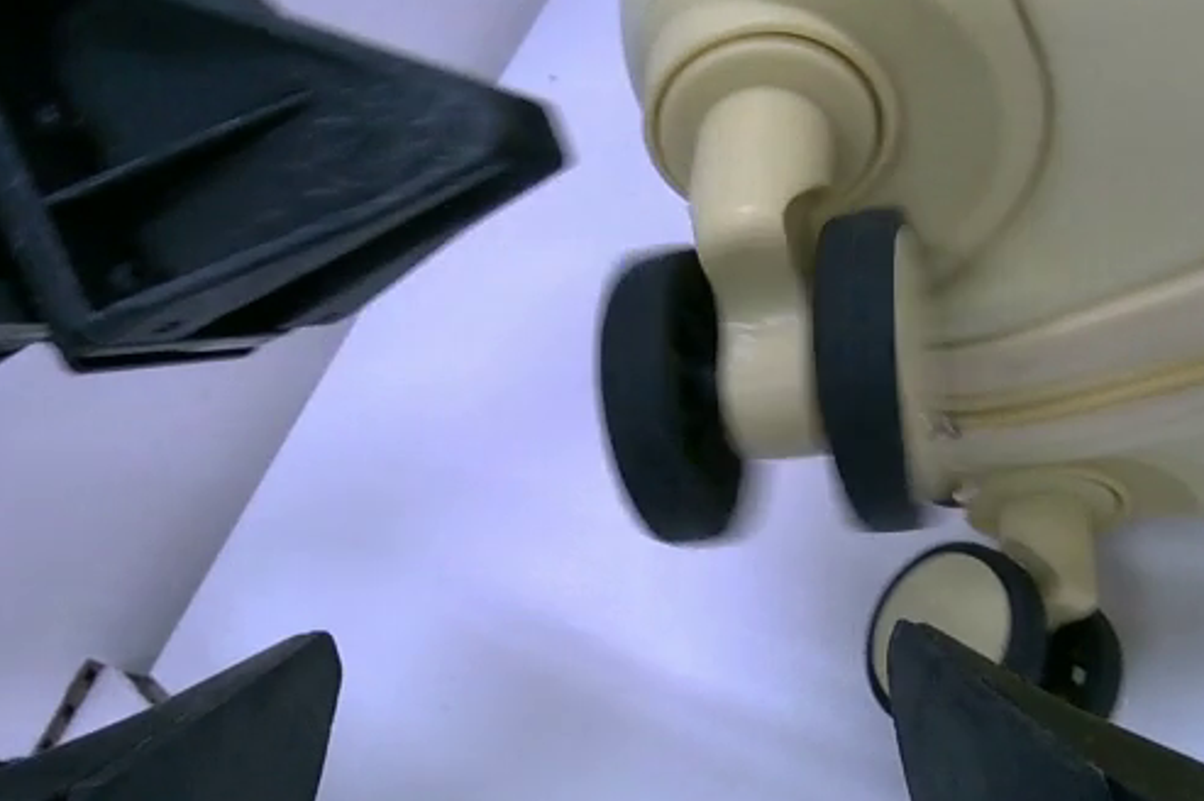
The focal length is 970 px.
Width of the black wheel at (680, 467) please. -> Around 0.9 inches
